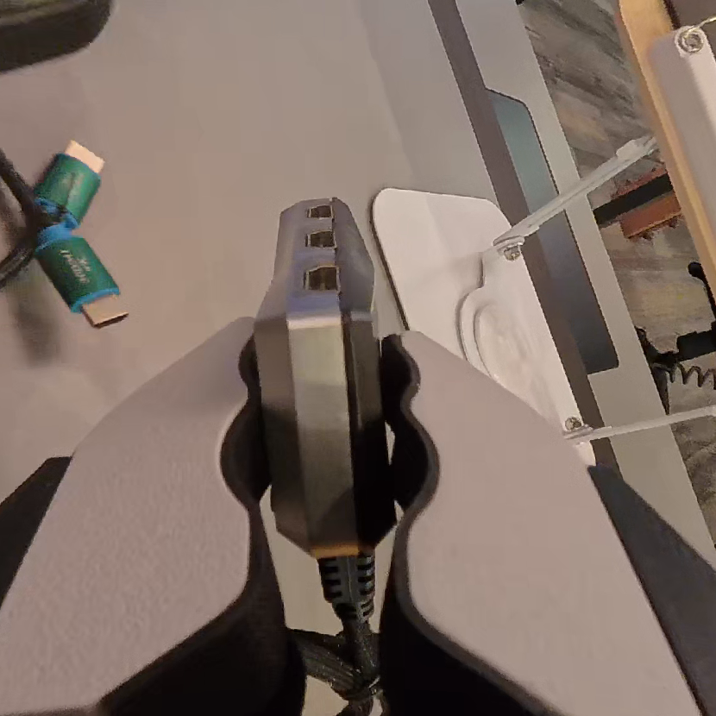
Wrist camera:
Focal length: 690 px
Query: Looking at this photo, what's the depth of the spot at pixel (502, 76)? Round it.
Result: That's 64 centimeters.
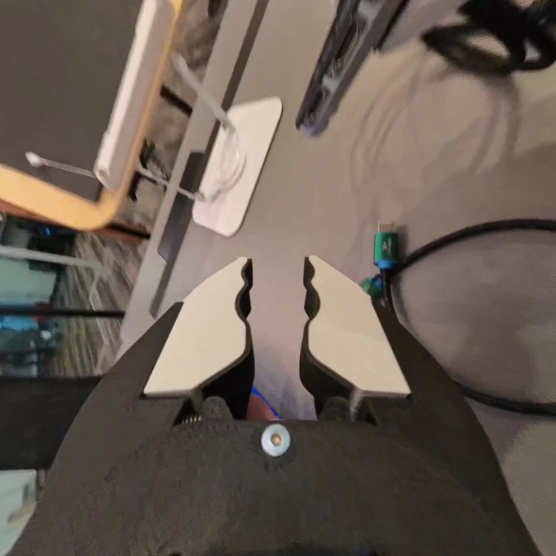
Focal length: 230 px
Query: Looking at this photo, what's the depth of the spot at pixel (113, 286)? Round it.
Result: That's 303 centimeters.
